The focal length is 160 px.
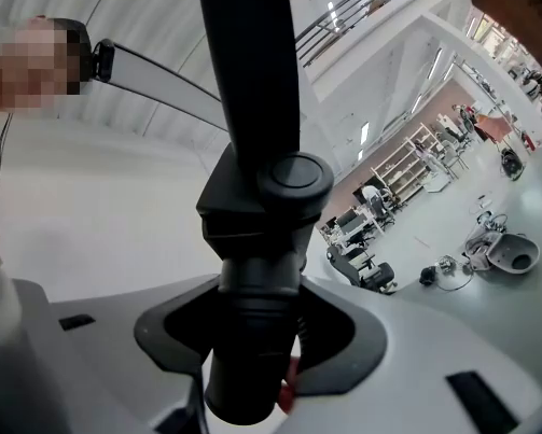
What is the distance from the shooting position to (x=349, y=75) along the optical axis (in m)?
1.480

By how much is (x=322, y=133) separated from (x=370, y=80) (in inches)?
54.43

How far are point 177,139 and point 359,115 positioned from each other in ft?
12.491

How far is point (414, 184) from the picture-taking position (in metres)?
4.997

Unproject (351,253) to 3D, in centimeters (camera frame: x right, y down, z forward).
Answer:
(146.7, 69.0, 282.5)

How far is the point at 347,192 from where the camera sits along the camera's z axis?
21.284 ft

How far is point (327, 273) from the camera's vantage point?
2202mm

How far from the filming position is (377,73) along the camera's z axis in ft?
6.594

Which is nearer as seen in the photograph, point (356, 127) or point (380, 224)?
point (356, 127)

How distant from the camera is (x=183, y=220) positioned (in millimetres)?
1018

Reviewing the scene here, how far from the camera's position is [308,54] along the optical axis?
1.848m

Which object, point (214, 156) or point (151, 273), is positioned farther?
point (214, 156)

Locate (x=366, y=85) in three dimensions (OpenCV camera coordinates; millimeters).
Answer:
(1836, -2383, 2214)

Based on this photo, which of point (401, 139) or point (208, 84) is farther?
point (401, 139)

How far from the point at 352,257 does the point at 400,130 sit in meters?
6.102

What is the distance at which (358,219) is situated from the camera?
440.4cm

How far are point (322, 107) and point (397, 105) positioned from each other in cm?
449.2
